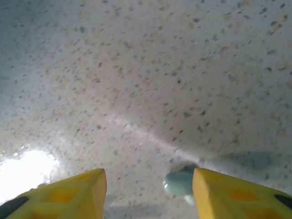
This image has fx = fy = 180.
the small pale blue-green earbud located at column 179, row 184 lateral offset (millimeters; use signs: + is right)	21
